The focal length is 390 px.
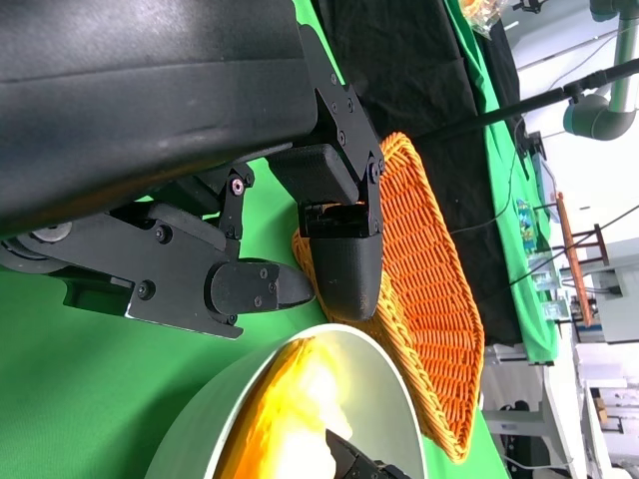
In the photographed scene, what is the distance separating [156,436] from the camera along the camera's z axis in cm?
22.1

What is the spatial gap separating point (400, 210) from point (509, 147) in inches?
24.67

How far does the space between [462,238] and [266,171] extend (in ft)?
2.20

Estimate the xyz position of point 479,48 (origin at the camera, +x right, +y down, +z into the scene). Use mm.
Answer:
(347, -434, 878)

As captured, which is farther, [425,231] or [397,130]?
[397,130]

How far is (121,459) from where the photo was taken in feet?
0.67

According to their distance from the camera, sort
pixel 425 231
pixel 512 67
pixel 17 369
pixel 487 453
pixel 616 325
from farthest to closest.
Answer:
pixel 616 325, pixel 512 67, pixel 487 453, pixel 425 231, pixel 17 369

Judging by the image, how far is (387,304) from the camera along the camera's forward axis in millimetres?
298

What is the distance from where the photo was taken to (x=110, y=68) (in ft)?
0.19

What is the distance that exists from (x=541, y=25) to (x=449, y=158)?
0.89 metres

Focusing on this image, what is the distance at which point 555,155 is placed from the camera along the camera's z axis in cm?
179.4

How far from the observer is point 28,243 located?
0.07 metres

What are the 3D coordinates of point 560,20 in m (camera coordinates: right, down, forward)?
(0.796, -0.747, 1.314)

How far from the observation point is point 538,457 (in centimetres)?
164.6

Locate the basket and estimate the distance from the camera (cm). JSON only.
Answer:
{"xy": [429, 300], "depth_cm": 47.6}

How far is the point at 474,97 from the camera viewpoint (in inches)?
30.55

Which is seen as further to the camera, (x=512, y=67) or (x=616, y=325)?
(x=616, y=325)

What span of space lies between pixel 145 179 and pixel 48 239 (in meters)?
0.03
